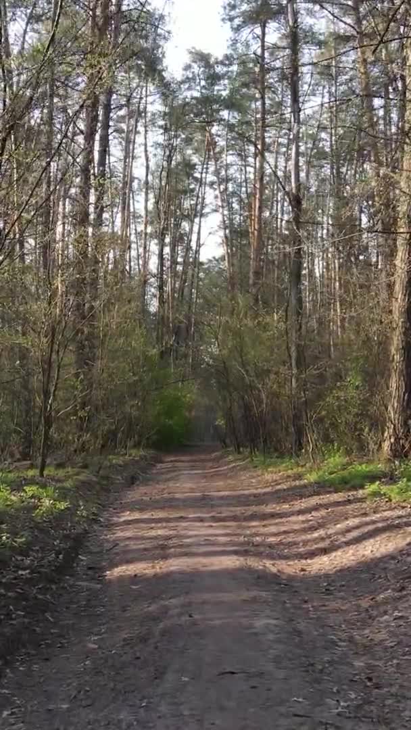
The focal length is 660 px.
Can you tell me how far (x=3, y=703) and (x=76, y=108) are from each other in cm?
517

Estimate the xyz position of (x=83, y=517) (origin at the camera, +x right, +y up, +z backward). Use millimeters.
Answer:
(-1852, -2314, -9945)

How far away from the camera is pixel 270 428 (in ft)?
69.5

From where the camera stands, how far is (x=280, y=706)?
3.78 m

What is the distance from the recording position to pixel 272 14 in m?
19.3

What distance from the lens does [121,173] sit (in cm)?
3222

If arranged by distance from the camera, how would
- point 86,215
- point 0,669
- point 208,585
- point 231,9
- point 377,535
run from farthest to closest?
point 231,9 → point 86,215 → point 377,535 → point 208,585 → point 0,669

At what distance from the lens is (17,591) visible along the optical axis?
237 inches

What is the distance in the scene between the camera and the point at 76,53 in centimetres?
632

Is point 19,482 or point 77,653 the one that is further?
point 19,482

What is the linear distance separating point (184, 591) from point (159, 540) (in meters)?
2.50

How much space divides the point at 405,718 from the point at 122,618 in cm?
268

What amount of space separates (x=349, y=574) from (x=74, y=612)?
291 centimetres

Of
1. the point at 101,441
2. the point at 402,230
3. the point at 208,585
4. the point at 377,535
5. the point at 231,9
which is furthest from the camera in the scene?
the point at 231,9

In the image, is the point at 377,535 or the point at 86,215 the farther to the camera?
the point at 86,215

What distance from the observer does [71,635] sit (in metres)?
5.41

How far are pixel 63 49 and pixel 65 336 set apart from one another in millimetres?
7058

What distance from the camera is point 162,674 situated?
4336 mm

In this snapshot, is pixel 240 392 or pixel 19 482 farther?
pixel 240 392

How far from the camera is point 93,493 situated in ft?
40.7

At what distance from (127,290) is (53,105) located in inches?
482

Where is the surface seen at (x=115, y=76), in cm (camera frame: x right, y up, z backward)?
(-98, 316, -719)

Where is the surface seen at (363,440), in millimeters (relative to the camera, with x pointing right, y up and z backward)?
(3356, -1603, -13930)
